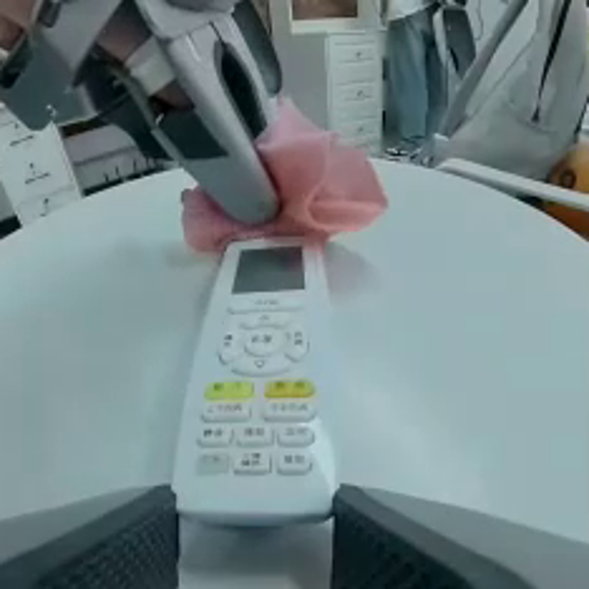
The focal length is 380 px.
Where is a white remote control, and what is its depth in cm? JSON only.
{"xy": [255, 461], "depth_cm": 10.7}
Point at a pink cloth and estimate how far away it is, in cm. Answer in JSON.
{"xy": [328, 190], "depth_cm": 18.3}
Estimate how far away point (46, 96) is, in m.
0.15
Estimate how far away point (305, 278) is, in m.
0.16
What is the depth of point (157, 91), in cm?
14.4
